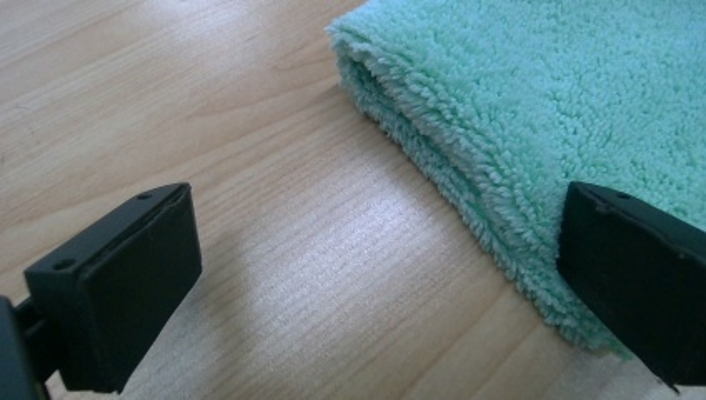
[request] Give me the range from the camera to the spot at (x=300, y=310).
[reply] 97 millimeters.
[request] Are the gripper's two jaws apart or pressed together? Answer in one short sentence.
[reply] The gripper's two jaws are apart.
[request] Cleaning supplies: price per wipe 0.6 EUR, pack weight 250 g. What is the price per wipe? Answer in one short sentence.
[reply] The price per wipe is 0.6 EUR.
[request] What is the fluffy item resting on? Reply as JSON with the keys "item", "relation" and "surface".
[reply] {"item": "green cloth", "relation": "on", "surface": "wooden table"}
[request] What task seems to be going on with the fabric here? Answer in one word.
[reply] Folding
